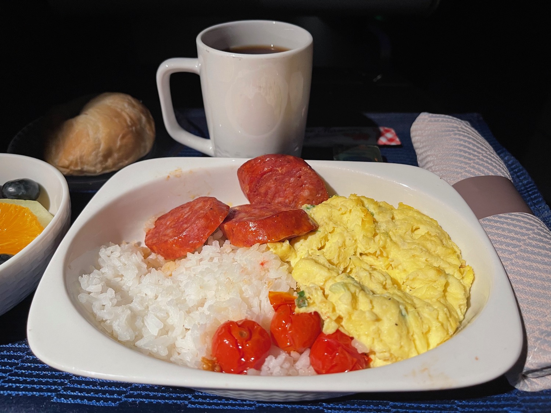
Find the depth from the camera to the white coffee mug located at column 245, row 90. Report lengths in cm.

Roughly 27.8 centimetres.

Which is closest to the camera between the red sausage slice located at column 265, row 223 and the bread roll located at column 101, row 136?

The red sausage slice.

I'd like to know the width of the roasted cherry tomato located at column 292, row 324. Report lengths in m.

Roughly 0.022 metres.

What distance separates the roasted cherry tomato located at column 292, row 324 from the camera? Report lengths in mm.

Roughly 215 millimetres.

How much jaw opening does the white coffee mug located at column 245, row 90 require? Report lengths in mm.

Roughly 85 millimetres.

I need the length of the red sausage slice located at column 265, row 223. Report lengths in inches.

Roughly 1.8 inches.

